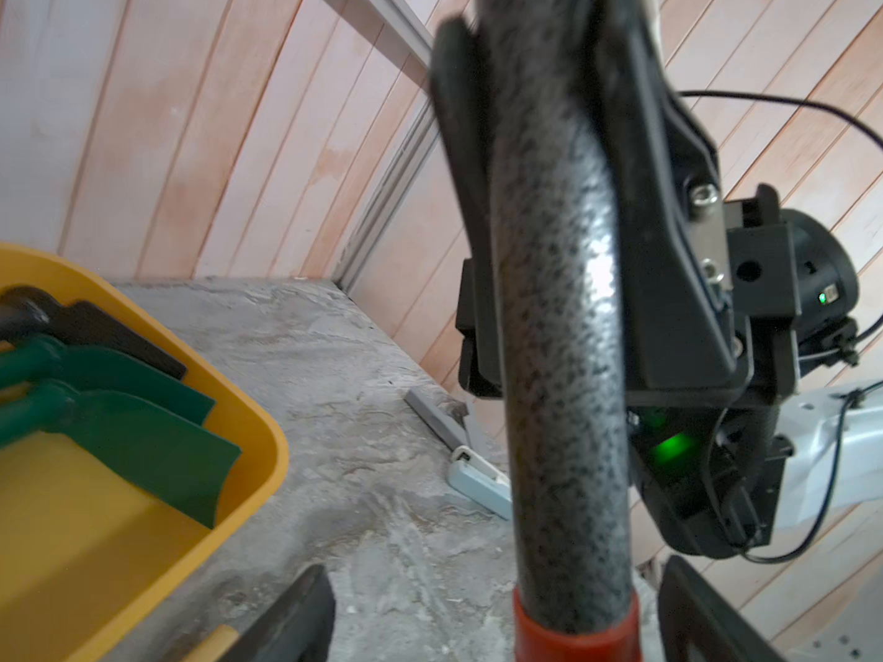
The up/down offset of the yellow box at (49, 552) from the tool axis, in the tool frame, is 11.3 centimeters down.
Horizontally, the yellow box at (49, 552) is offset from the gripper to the left.
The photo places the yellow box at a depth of 22.9 centimeters.
